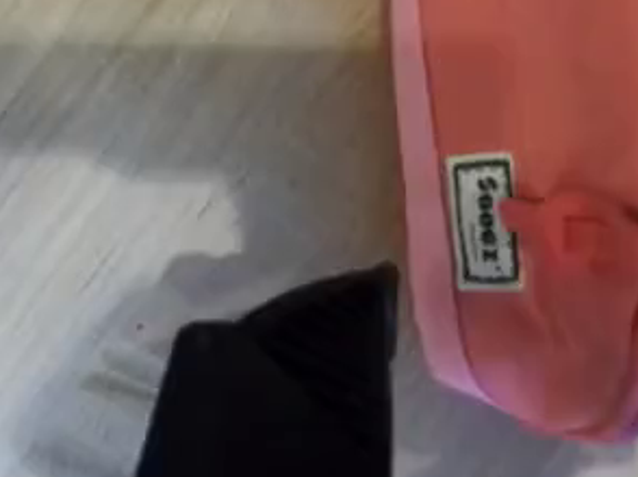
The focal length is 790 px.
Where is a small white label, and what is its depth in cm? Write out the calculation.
Location: (480, 172)
Endpoints: (479, 154), (489, 288)
Size in pixels = sqrt((489 - 479)^2 + (288 - 154)^2) = 134 px
Real size ≈ 3.5 cm
Distance from the camera = focal length * real size / size in pixels = 790 * 3.5 / 134 = 20.6 cm
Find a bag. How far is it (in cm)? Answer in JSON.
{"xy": [563, 189], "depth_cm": 18.0}
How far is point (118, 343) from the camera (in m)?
0.227
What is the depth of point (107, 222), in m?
0.224
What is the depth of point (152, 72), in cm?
22.5
